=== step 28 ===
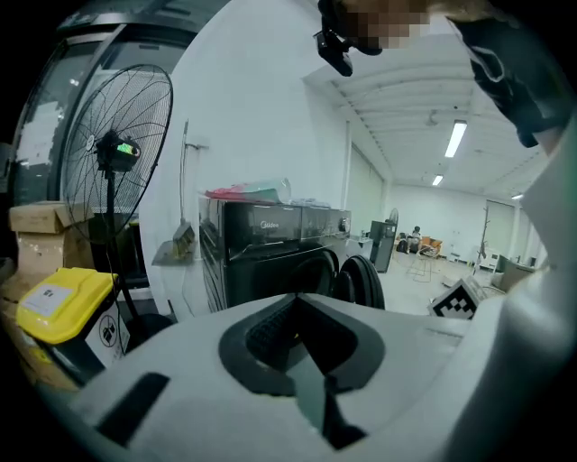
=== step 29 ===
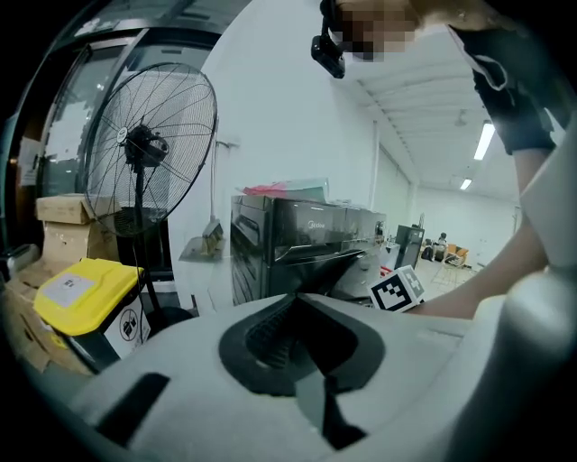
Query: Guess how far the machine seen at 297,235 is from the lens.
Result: ~10.6 inches
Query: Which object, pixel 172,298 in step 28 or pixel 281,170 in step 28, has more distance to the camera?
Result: pixel 281,170 in step 28
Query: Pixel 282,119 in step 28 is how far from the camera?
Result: ~41.8 inches
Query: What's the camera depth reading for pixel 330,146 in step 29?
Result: ~48.5 inches
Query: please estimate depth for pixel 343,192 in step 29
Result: ~57.9 inches
